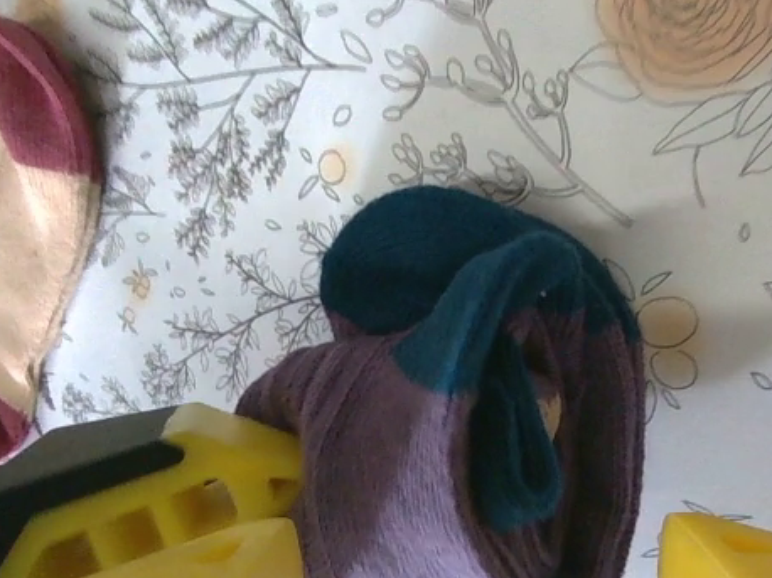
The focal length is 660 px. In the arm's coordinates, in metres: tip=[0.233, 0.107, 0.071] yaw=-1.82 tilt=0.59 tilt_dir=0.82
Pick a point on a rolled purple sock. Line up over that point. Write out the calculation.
Rolled purple sock: at (467, 467)
Going straight down, the gripper lands at: (526, 502)
Error right in the image ≈ -0.009 m
Error up in the image ≈ 0.006 m
Image right, in the arm's axes = (cos(yaw), sin(yaw)) = (cos(-1.82), sin(-1.82)) = (-0.247, -0.969)
Image up, in the arm's axes = (-sin(yaw), cos(yaw)) = (0.969, -0.247)
Move = error right * image right + error up * image up = -0.009 * (-0.247, -0.969) + 0.006 * (0.969, -0.247) = (0.008, 0.007) m
Target = tip + move = (0.233, 0.107) + (0.008, 0.007) = (0.241, 0.114) m
Length of the move = sqrt(0.008^2 + 0.007^2) = 0.011 m
Lined up already (within 0.02 m)? 0.011 < 0.02, so yes
